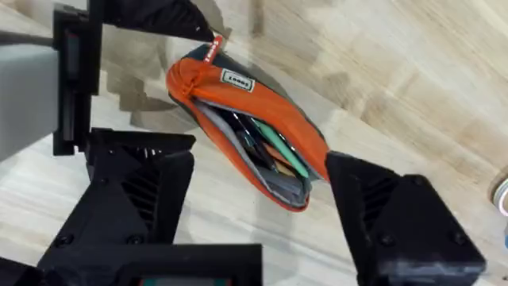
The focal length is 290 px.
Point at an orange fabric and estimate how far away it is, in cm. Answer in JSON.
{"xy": [282, 116], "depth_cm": 30.7}
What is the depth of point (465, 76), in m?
0.381
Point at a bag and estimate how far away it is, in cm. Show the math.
Location: (259, 129)
Edges: (186, 56), (310, 181)
Span in the image = √((310 - 186)² + (181 - 56)²) = 176 px
Actual span ≈ 21.8 cm
Distance = focal length × actual span / span in the image = 290 × 21.8 / 176 = 35.9 cm
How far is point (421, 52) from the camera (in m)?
0.361
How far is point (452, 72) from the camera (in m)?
0.376
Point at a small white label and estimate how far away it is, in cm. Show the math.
Location: (232, 78)
Edges: (221, 74), (253, 85)
Span in the image = √((253 - 221)² + (85 - 74)²) = 34 px
Actual span ≈ 3.6 cm
Distance = focal length × actual span / span in the image = 290 × 3.6 / 34 = 30.7 cm
